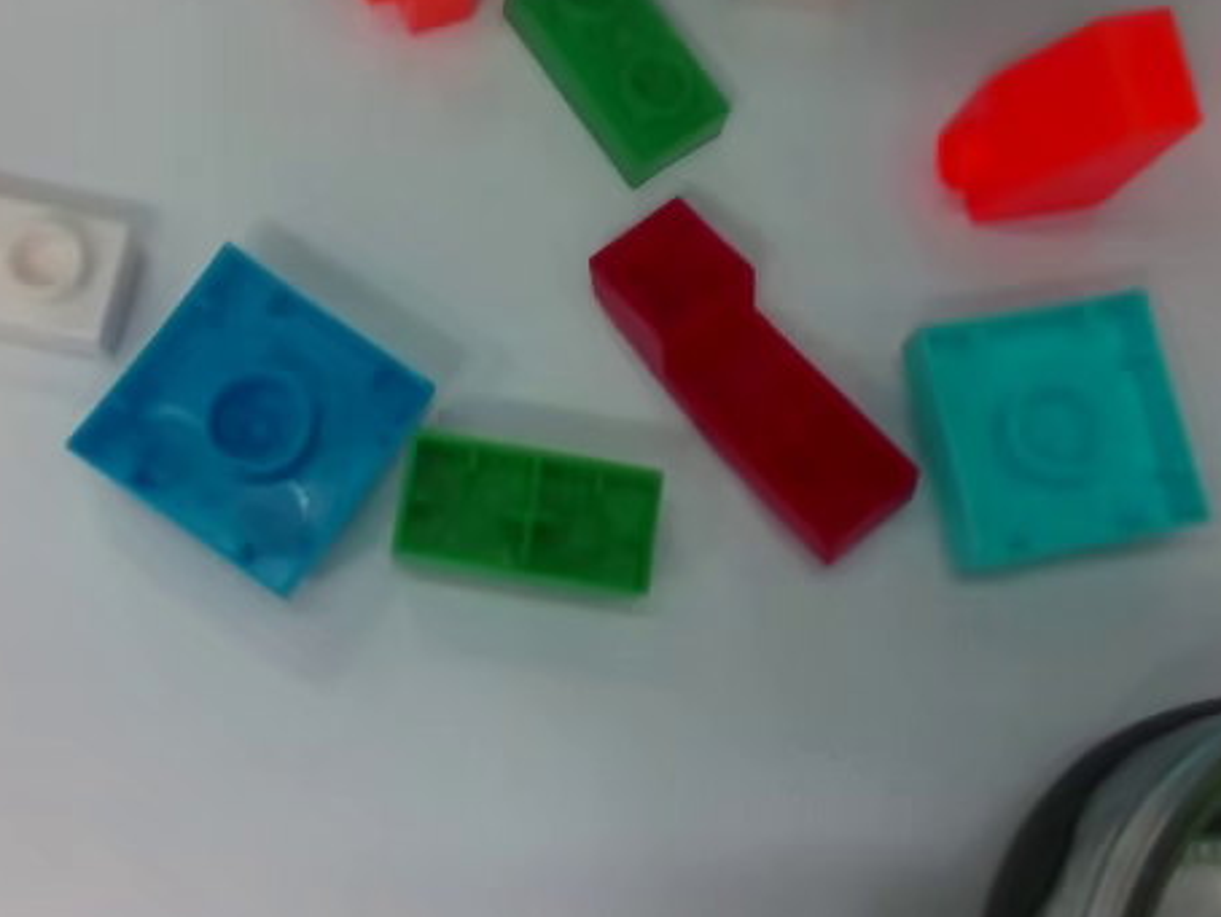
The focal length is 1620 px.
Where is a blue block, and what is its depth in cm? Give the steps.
Location: (256, 420)
Edge pixels: (149, 345), (364, 497)
Size in pixels = sqrt((364 - 149)^2 + (497 - 345)^2) = 263 px
True size: about 3.3 cm
Distance = focal length * true size / size in pixels = 1620 * 3.3 / 263 = 20.3 cm
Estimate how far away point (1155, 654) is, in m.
0.219
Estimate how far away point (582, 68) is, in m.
0.222
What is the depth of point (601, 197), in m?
0.224
